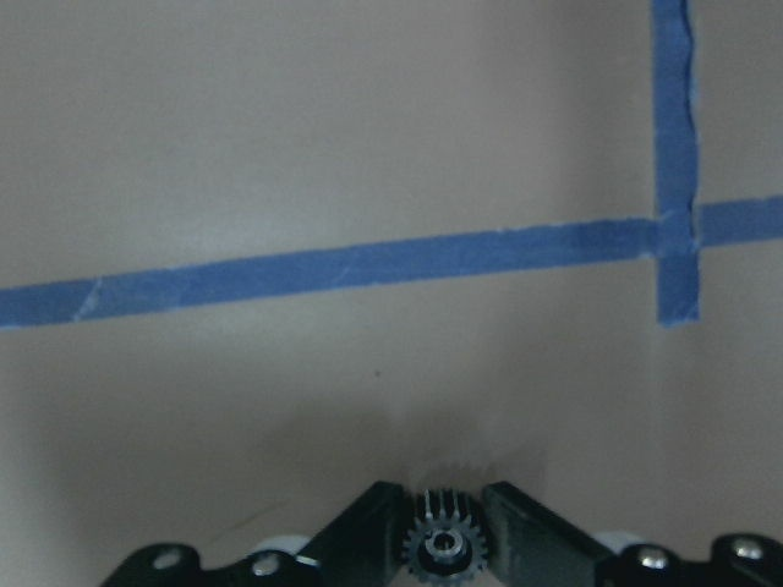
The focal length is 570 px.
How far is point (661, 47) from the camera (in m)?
0.123
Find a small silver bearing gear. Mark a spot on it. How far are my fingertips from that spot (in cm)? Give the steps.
Where the fingertips would meet: at (438, 498), depth ≈ 16.0 cm
Small silver bearing gear: at (444, 547), depth ≈ 13.9 cm
Forward = object depth − fingertip depth = 13.9 − 16.0 = -2.1 cm
Right of the fingertips ≈ 0.0 cm
Down from the fingertips ≈ 0.4 cm
Straight-line distance = √(forward² + right² + down²) = √((-2.1)² + 0.0² + 0.4²) = 2.1 cm
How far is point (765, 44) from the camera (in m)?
0.122
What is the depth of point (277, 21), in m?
0.122
